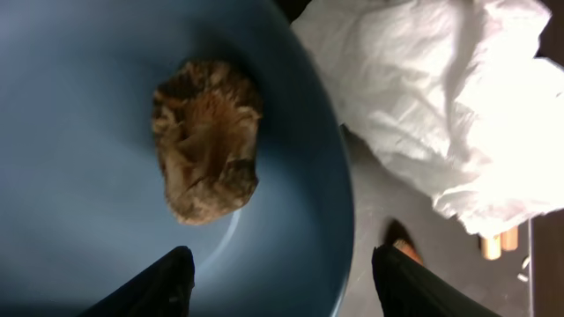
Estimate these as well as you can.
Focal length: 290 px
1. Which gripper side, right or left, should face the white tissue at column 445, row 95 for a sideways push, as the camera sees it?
right
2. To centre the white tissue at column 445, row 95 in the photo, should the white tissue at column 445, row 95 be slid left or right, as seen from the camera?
left
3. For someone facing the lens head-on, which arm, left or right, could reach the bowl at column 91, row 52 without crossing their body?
right
